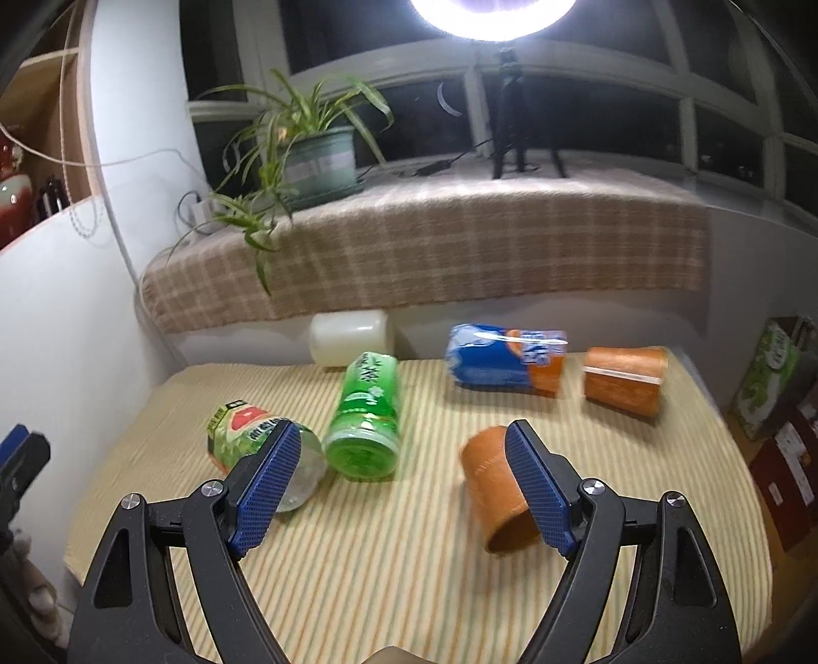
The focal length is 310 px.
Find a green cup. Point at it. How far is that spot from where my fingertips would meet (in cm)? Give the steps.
Where the fingertips would meet: pixel (404, 425), depth ≈ 12.9 cm
Green cup: pixel (365, 410), depth ≈ 25.9 cm
Ahead = object depth - fingertip depth = 25.9 - 12.9 = 13.0 cm
Right of the fingertips ≈ -3.2 cm
Down from the fingertips ≈ 2.4 cm
Straight-line distance = √(ahead² + right² + down²) = √(13.0² + (-3.2)² + 2.4²) = 13.6 cm
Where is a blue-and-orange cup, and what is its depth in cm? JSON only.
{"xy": [506, 360], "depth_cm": 30.0}
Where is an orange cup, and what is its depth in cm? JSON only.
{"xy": [493, 483], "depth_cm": 18.7}
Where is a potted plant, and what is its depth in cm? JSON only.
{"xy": [307, 152], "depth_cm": 40.4}
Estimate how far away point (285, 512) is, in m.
0.25
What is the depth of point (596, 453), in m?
0.24
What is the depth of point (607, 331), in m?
0.37
